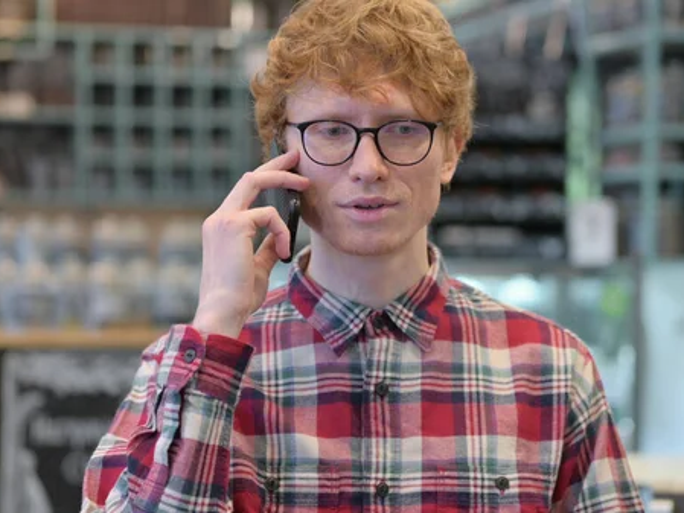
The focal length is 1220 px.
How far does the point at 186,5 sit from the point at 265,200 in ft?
25.5

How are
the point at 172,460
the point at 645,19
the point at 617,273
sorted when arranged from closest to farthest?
the point at 172,460, the point at 617,273, the point at 645,19

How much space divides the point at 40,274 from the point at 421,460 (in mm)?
3552

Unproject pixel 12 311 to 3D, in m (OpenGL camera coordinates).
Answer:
(-1.23, -0.21, -4.59)

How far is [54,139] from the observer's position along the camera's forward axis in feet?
29.1

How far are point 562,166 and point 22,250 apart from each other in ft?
10.1

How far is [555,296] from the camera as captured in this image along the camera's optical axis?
3.51 m

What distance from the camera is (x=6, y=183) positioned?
8784 mm

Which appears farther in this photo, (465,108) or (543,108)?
(543,108)

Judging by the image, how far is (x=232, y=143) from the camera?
353 inches

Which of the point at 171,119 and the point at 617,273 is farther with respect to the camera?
the point at 171,119

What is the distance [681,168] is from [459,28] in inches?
81.0

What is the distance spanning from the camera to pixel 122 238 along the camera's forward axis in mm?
5517

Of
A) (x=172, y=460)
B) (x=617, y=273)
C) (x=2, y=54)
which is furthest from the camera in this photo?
(x=2, y=54)

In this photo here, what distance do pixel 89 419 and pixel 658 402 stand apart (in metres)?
2.59

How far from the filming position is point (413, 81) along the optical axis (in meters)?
1.34

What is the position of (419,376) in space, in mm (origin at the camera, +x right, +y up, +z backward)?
(89, -138, -1396)

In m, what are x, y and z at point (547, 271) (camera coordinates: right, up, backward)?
(0.60, -0.04, -3.52)

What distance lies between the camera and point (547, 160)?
6.83m

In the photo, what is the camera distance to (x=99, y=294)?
457 cm

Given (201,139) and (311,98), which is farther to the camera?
(201,139)

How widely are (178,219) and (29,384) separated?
5.40m

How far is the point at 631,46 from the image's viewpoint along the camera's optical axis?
6093mm
